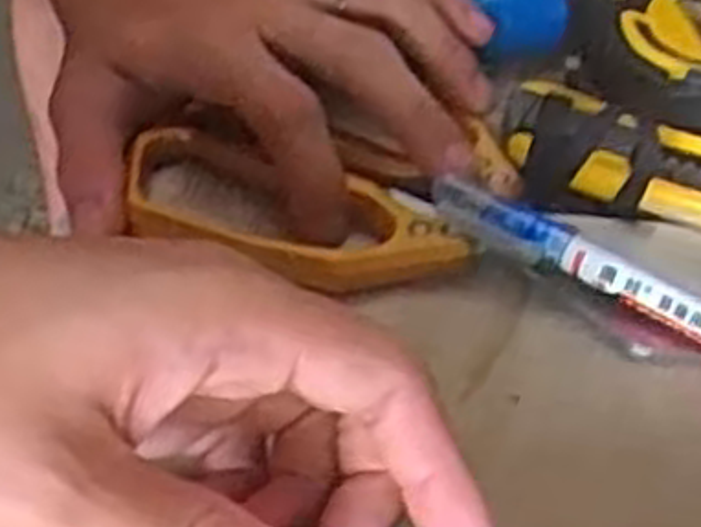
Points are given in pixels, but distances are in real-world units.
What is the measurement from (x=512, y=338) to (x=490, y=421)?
0.027 m

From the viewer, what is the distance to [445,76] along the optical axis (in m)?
0.426

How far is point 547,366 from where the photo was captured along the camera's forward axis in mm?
365

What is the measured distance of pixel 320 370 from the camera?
0.281 m

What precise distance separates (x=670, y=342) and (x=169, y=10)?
0.610 feet

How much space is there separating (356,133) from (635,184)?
86 mm

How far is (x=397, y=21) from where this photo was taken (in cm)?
42.2

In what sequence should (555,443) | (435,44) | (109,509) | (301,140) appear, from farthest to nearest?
(435,44), (301,140), (555,443), (109,509)

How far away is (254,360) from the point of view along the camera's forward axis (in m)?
0.276

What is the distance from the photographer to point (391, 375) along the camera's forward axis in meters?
0.286

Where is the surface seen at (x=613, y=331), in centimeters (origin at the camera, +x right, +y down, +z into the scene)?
(7.0, 1.8, 37.0)

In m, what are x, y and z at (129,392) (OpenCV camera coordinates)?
(-0.042, 0.025, 0.266)

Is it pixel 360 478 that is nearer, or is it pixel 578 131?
pixel 360 478

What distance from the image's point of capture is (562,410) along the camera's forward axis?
0.355m

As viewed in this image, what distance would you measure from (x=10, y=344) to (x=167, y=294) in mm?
31

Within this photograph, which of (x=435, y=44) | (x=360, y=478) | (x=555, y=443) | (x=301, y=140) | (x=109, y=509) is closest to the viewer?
(x=109, y=509)

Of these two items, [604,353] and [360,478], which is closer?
[360,478]

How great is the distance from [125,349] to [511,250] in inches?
5.83

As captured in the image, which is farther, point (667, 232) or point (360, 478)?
point (667, 232)

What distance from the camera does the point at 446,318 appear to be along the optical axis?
0.380 m

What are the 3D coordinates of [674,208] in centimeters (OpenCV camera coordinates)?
(9.3, -1.6, 39.6)

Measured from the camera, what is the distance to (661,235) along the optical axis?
39.3cm

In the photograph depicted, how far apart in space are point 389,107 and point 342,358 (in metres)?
0.141
